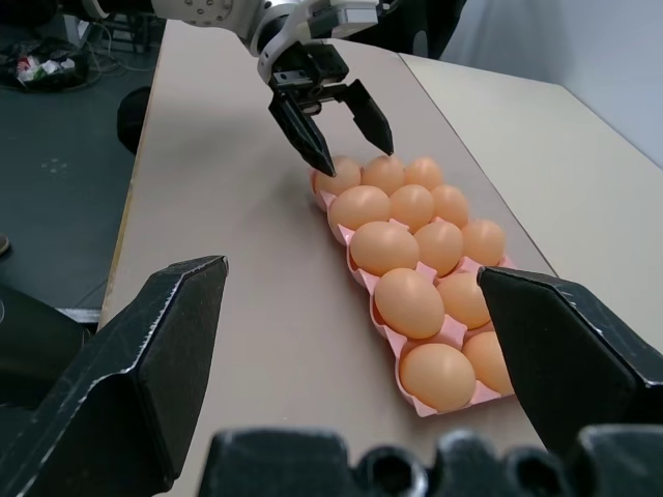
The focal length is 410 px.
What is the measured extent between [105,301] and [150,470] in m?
0.217

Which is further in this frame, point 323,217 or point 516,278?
point 323,217

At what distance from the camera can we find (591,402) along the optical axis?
6.4 centimetres

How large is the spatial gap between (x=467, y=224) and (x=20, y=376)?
0.439 meters

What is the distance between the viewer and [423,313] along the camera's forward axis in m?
0.254

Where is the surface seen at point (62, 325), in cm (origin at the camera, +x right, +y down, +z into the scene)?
(-28.1, 8.4, 42.7)

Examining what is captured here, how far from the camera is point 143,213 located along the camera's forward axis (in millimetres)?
312

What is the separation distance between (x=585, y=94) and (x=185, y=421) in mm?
936

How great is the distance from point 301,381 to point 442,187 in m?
0.213

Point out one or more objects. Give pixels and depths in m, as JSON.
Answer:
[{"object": "carton", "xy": [425, 406], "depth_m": 0.233}]

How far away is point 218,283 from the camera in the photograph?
0.318 feet

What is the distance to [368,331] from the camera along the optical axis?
0.952 ft

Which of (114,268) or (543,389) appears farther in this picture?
(114,268)

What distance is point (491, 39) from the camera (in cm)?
102.5

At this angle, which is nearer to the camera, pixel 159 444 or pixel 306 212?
pixel 159 444

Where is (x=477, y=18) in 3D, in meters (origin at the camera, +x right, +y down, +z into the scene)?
(0.400, -0.611, 1.080)

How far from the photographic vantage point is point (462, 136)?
0.561 metres

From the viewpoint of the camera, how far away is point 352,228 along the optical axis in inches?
12.21
